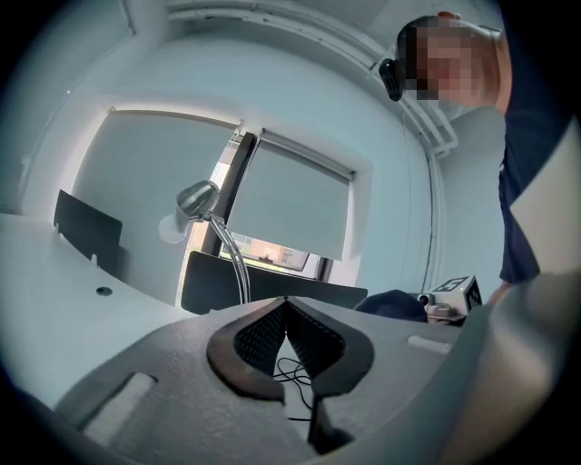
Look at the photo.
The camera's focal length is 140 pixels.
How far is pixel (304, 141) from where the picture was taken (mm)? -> 779
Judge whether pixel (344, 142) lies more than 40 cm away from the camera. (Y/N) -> Y
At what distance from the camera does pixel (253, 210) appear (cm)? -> 74
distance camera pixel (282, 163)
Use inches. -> 32
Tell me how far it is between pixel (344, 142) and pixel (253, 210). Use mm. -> 694
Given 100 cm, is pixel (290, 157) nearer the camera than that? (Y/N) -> Y
